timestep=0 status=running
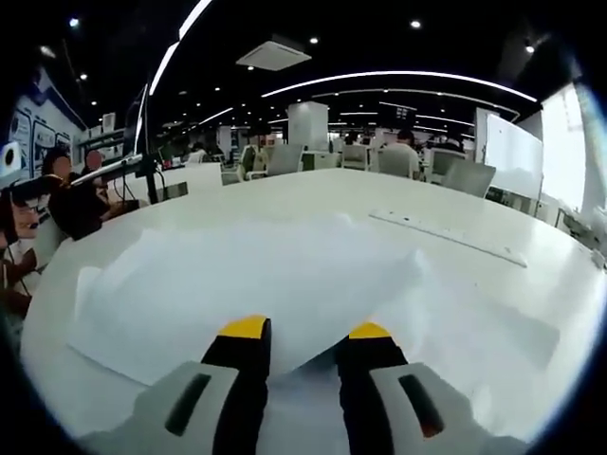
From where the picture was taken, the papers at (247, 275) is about 17.1 centimetres away.
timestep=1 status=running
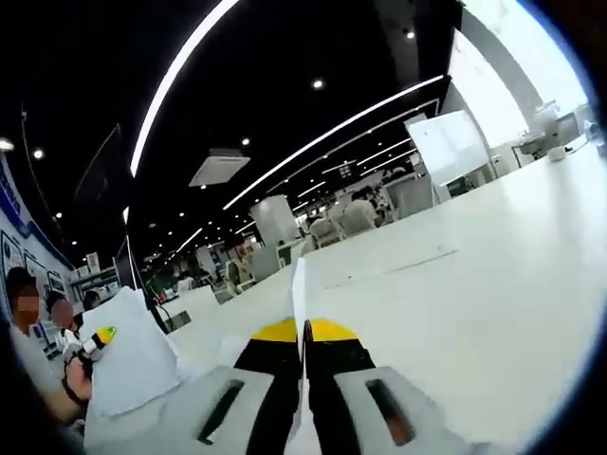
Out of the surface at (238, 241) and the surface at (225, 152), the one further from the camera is the surface at (238, 241).
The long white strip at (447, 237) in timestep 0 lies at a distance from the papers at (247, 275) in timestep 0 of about 27.4 centimetres.
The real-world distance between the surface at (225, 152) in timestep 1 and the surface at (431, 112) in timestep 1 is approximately 578.4 centimetres.
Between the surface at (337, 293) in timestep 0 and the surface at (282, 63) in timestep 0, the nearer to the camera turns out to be the surface at (337, 293) in timestep 0.
